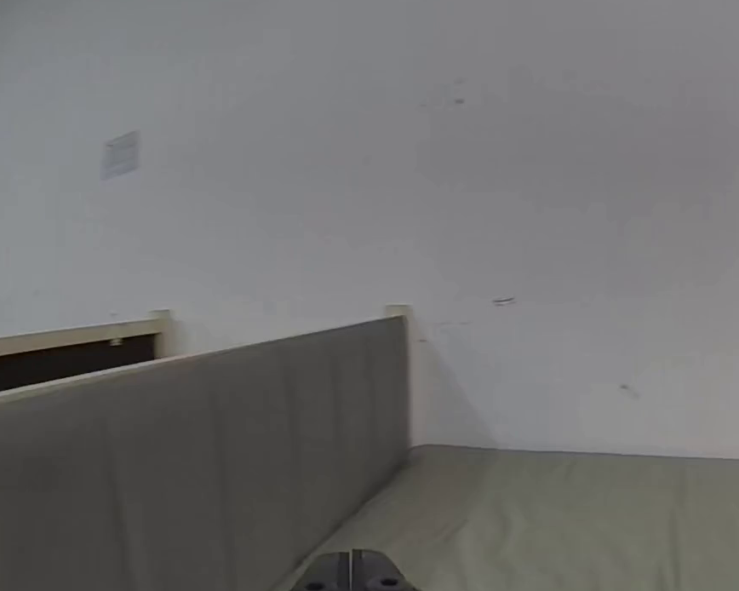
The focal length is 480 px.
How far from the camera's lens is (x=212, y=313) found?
1.591m

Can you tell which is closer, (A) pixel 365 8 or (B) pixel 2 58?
(A) pixel 365 8

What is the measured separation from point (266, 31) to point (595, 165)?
3.707 feet

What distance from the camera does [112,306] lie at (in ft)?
5.864

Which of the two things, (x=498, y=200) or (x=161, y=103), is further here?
(x=161, y=103)

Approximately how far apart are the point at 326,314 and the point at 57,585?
1155 millimetres

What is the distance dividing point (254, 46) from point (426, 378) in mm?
1235

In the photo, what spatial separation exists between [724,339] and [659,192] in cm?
40.5

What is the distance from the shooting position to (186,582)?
0.449 metres

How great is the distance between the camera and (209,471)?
513 millimetres

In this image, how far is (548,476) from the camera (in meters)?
1.010

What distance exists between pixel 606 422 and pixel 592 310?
29.6 cm

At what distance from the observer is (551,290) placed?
3.933 ft

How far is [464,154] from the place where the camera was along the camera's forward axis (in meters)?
1.273

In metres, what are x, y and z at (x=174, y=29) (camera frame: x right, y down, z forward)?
(-0.746, -1.076, 1.648)

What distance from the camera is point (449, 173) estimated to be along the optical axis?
1.291m

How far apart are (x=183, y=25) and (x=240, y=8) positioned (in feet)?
0.894

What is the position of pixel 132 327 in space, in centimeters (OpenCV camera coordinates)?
(-76.8, 8.9, 144.7)

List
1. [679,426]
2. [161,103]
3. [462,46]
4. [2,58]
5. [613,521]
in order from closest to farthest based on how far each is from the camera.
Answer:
[613,521] < [679,426] < [462,46] < [161,103] < [2,58]

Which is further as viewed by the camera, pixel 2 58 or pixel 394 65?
pixel 2 58

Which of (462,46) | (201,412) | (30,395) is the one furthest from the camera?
(462,46)

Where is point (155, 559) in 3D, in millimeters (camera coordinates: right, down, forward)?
(-221, 268, 414)

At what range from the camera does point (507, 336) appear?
124.2 centimetres
